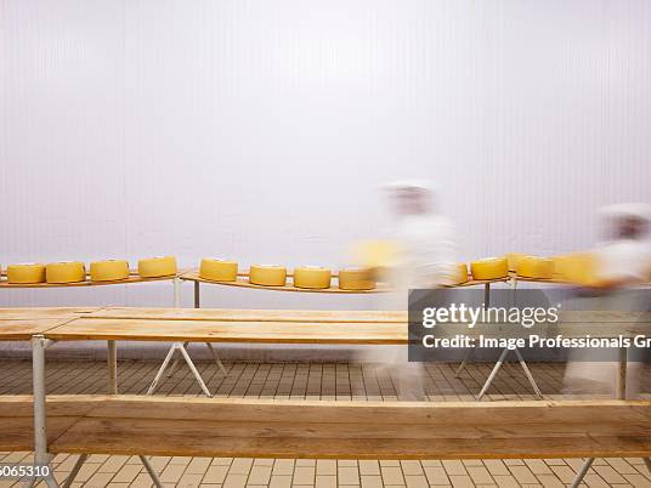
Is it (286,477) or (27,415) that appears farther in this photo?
(286,477)

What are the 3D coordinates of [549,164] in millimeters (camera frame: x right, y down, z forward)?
(2270, -806, 5941)

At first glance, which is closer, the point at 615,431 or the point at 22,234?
the point at 615,431

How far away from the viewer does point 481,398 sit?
4489mm

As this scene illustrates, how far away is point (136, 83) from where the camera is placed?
19.3ft

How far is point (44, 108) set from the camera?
19.3ft

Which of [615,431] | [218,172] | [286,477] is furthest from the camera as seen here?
[218,172]

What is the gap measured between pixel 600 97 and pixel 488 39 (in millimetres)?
1288

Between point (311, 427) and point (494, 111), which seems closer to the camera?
point (311, 427)

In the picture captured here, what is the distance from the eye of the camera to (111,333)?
2.27 meters

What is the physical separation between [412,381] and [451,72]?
3604mm

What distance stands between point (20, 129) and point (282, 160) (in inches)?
102

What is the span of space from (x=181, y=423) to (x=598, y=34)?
18.4 feet

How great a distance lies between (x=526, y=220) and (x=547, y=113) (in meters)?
1.10

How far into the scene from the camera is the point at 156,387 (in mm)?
4690

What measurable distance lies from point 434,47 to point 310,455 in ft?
15.6

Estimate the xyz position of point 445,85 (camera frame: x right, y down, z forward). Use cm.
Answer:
(119, -158, 588)

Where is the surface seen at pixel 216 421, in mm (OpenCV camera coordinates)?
(-435, 712, 2384)

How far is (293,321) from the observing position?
2.66m

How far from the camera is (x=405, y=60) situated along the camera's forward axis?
19.2 ft

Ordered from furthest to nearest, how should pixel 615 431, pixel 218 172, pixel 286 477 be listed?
pixel 218 172, pixel 286 477, pixel 615 431

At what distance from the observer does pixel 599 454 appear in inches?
82.4

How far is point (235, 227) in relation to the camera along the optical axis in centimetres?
592
